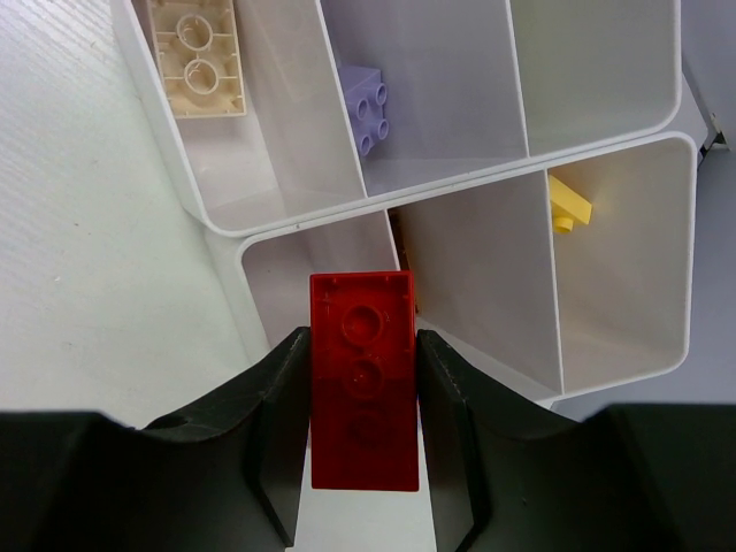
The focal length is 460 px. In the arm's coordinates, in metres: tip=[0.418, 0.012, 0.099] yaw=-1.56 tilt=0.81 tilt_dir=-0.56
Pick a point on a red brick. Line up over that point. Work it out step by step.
Red brick: pixel (365, 392)
Spot straight below the gripper: (364, 337)
Error right in the image ~ -0.009 m
Error up in the image ~ -0.009 m
Image right, in the arm's axes = (cos(yaw), sin(yaw)) = (cos(-1.56), sin(-1.56)) = (0.011, -1.000)
Image up, in the arm's axes = (-sin(yaw), cos(yaw)) = (1.000, 0.011)
Move = error right * image right + error up * image up = -0.009 * (0.011, -1.000) + (-0.009) * (1.000, 0.011) = (-0.009, 0.009) m
Goal = tip + move = (0.418, 0.012) + (-0.009, 0.009) = (0.409, 0.021) m
Length of the move = sqrt((-0.009)**2 + 0.009**2) = 0.013 m
Lined up already (within 0.02 m)? 0.013 < 0.02, so yes
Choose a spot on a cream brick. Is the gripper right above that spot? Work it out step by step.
Cream brick: pixel (204, 59)
Spot straight below the gripper: (364, 337)
Error right in the image ~ -0.031 m
Error up in the image ~ 0.098 m
Image right, in the arm's axes = (cos(yaw), sin(yaw)) = (cos(-1.56), sin(-1.56)) = (0.011, -1.000)
Image up, in the arm's axes = (-sin(yaw), cos(yaw)) = (1.000, 0.011)
Move = error right * image right + error up * image up = -0.031 * (0.011, -1.000) + 0.098 * (1.000, 0.011) = (0.098, 0.032) m
Goal = tip + move = (0.418, 0.012) + (0.098, 0.032) = (0.516, 0.044) m
Length of the move = sqrt(0.098**2 + 0.032**2) = 0.103 m
Lined up (within 0.02 m)? 0.103 >= 0.02, so no
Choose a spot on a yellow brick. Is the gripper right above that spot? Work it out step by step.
Yellow brick: pixel (569, 204)
Spot straight below the gripper: (364, 337)
Error right in the image ~ 0.093 m
Error up in the image ~ 0.041 m
Image right, in the arm's axes = (cos(yaw), sin(yaw)) = (cos(-1.56), sin(-1.56)) = (0.011, -1.000)
Image up, in the arm's axes = (-sin(yaw), cos(yaw)) = (1.000, 0.011)
Move = error right * image right + error up * image up = 0.093 * (0.011, -1.000) + 0.041 * (1.000, 0.011) = (0.042, -0.093) m
Goal = tip + move = (0.418, 0.012) + (0.042, -0.093) = (0.460, -0.081) m
Length of the move = sqrt(0.042**2 + (-0.093)**2) = 0.102 m
Lined up (within 0.02 m)? 0.102 >= 0.02, so no
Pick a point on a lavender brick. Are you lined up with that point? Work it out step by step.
Lavender brick: pixel (366, 106)
Spot straight below the gripper: (364, 337)
Error right in the image ~ 0.027 m
Error up in the image ~ 0.081 m
Image right, in the arm's axes = (cos(yaw), sin(yaw)) = (cos(-1.56), sin(-1.56)) = (0.011, -1.000)
Image up, in the arm's axes = (-sin(yaw), cos(yaw)) = (1.000, 0.011)
Move = error right * image right + error up * image up = 0.027 * (0.011, -1.000) + 0.081 * (1.000, 0.011) = (0.081, -0.026) m
Goal = tip + move = (0.418, 0.012) + (0.081, -0.026) = (0.499, -0.014) m
Length of the move = sqrt(0.081**2 + (-0.026)**2) = 0.085 m
Lined up (within 0.02 m)? 0.085 >= 0.02, so no
